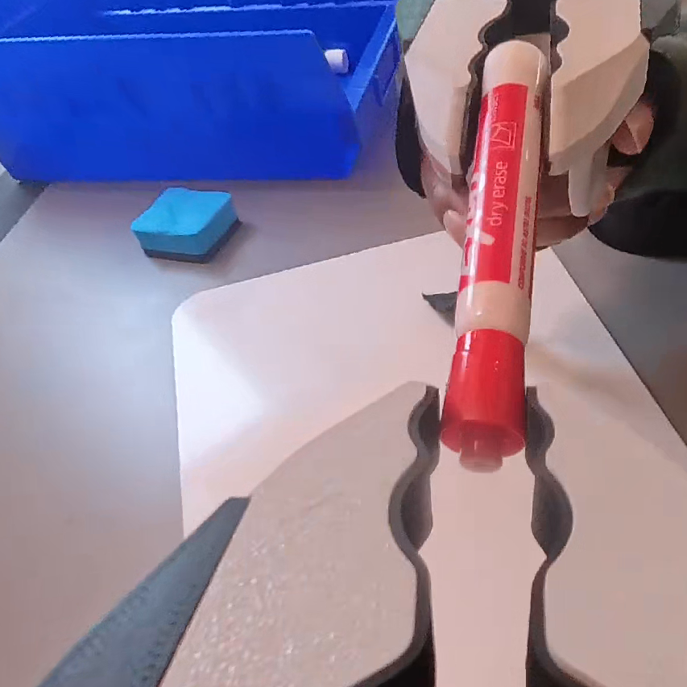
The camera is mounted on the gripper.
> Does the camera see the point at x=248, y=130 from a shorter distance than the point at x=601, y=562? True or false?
False.
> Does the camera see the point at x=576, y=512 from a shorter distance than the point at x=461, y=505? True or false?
True.
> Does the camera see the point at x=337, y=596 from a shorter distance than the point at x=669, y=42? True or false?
True.
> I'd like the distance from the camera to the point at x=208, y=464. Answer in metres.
0.332 m.
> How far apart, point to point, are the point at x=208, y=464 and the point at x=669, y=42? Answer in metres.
0.301 m.
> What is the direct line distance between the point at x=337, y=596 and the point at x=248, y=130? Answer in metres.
0.457 m.
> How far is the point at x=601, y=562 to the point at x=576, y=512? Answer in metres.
0.010 m.
